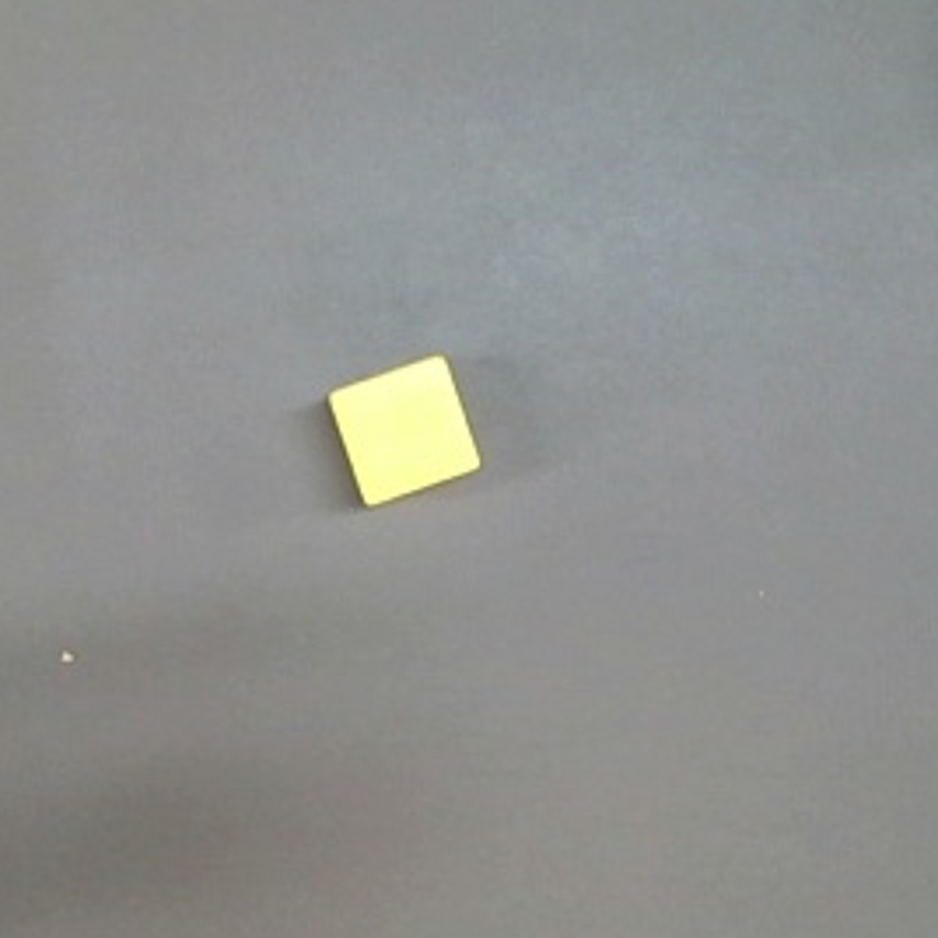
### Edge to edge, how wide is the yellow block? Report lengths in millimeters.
49

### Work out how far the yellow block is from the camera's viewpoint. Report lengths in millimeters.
549

